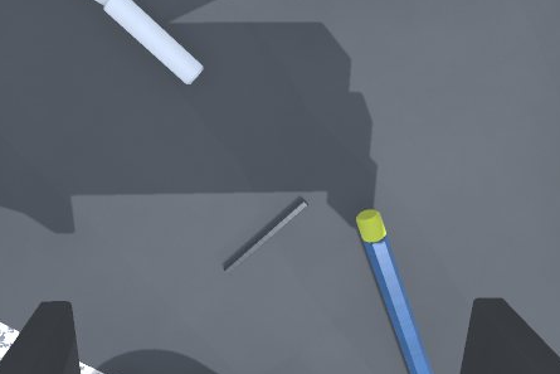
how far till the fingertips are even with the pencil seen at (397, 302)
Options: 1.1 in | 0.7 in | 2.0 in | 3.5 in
2.0 in
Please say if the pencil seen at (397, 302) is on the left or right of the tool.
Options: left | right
right
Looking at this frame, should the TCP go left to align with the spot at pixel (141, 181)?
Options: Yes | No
Yes
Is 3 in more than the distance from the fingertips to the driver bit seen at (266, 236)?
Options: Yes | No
Yes
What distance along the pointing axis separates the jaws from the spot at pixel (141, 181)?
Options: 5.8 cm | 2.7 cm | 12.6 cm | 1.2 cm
5.8 cm
